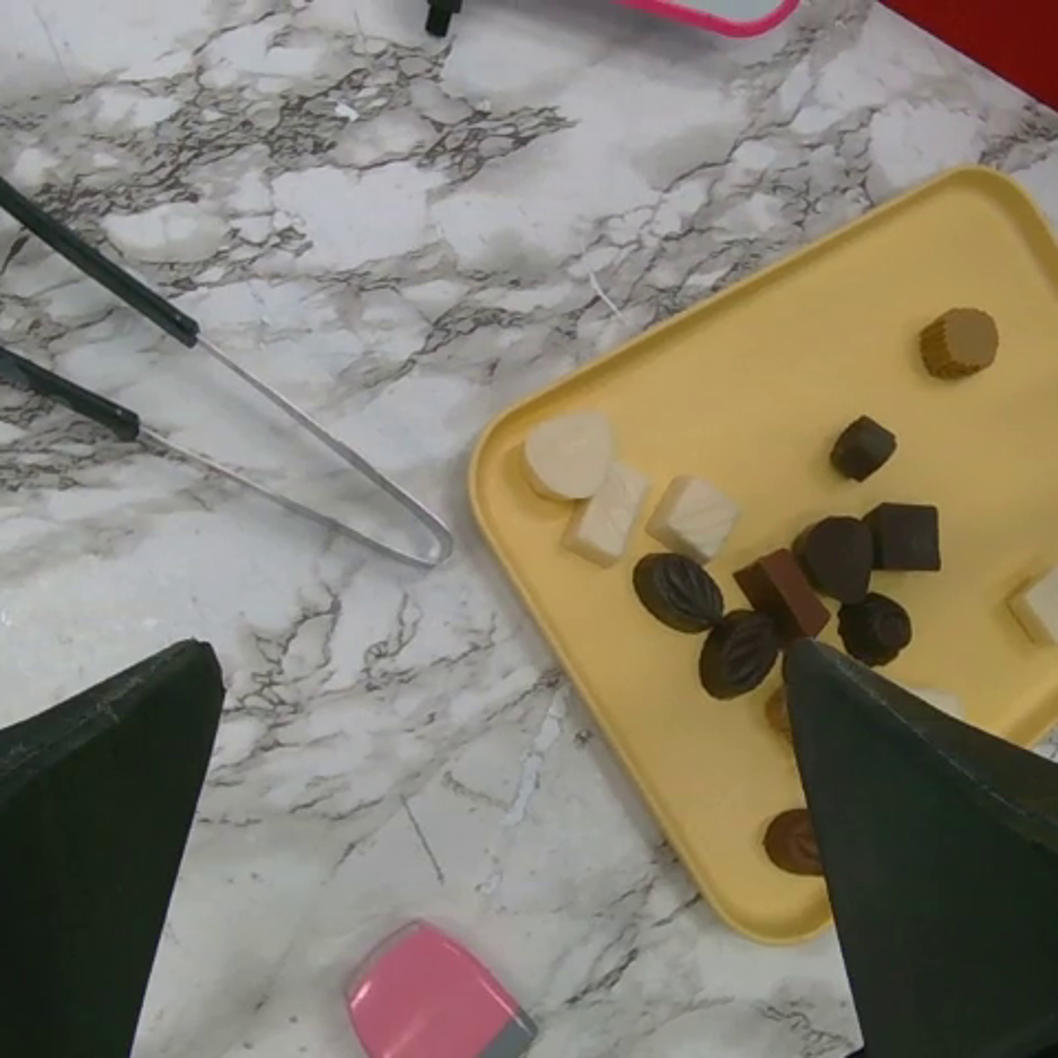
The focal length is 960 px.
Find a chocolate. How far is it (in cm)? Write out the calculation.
Location: (838, 556)
Edge pixels: (821, 521), (859, 598)
Span in pixels = sqrt((859 - 821)**2 + (598 - 521)**2) = 86 px
Real span ~ 3.3 cm
Depth = focal length * real span / span in pixels = 960 * 3.3 / 86 = 36.8 cm
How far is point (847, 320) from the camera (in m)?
0.405
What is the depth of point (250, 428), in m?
0.329
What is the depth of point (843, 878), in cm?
12.2
